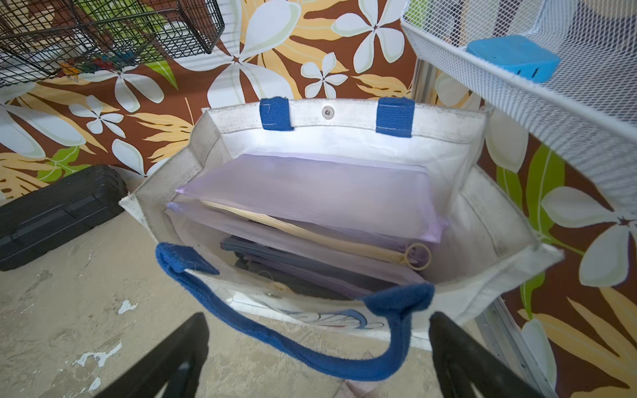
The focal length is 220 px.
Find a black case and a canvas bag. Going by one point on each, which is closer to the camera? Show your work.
Black case: at (58, 212), depth ≈ 44.7 cm
Canvas bag: at (476, 208), depth ≈ 16.3 cm
Depths: 16.3 < 44.7
Closer: canvas bag
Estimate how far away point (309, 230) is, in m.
0.191
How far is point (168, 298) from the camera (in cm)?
37.7
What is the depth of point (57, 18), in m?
0.371
